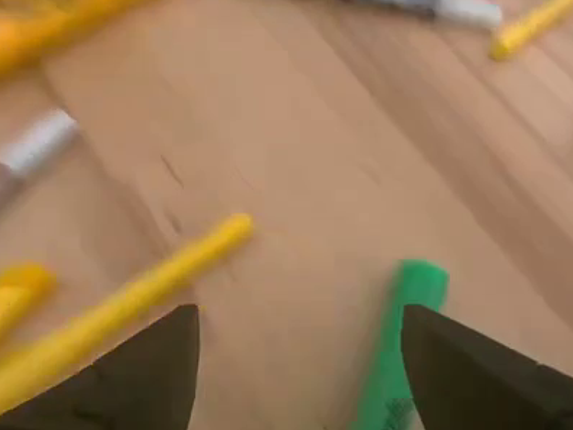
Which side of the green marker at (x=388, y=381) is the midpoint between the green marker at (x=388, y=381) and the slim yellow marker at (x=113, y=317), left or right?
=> Left.
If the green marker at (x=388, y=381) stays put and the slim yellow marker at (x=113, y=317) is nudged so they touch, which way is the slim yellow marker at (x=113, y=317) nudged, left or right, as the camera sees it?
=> Right.
